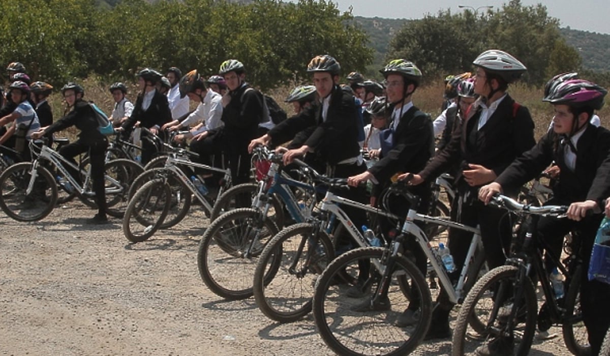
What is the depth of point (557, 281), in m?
5.11
